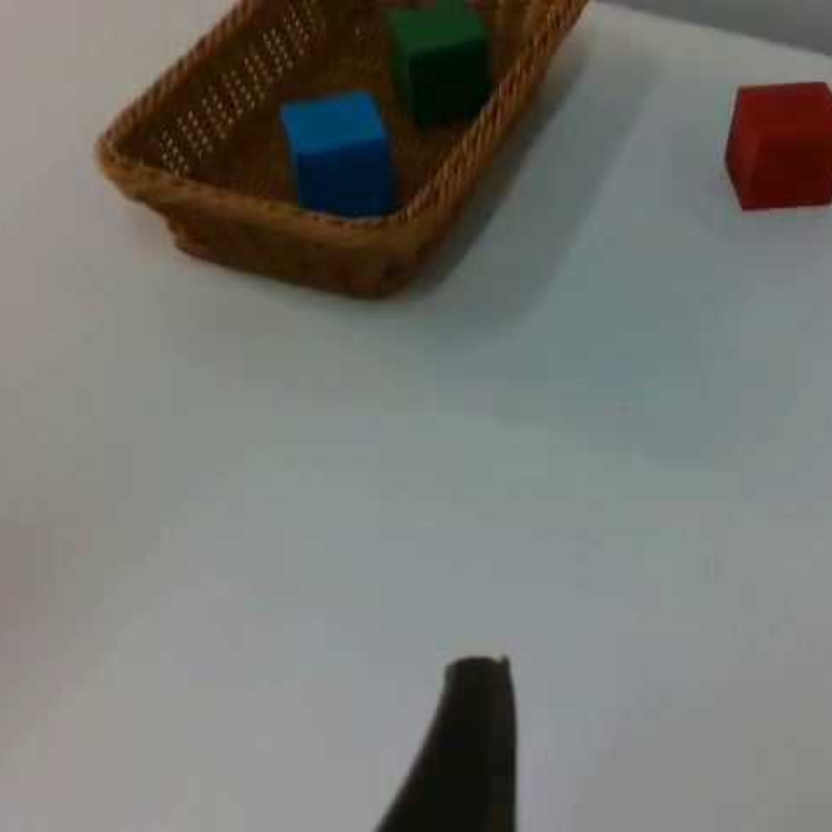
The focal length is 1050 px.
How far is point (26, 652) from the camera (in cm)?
44.0
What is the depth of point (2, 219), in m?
0.625
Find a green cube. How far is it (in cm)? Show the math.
Pixel: (439, 42)
Edges: (392, 66), (487, 60)
Apparent size = sqrt((487 - 392)^2 + (66 - 60)^2) = 95 px
True size: about 5.9 cm
Distance = focal length * true size / apparent size = 1050 * 5.9 / 95 = 65.2 cm
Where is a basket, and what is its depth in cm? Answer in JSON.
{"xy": [196, 151], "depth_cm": 61.5}
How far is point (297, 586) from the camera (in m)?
0.454
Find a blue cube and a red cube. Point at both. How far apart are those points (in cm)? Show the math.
Blue cube: at (338, 146), depth: about 55.1 cm
Red cube: at (789, 130), depth: about 56.6 cm
Difference across the image: about 23.8 cm
Depth difference = 56.6 - 55.1 = 1.5 cm
Total distance = sqrt(difference across the image^2 + depth difference^2) = sqrt(23.8^2 + 1.5^2) = 23.8 cm
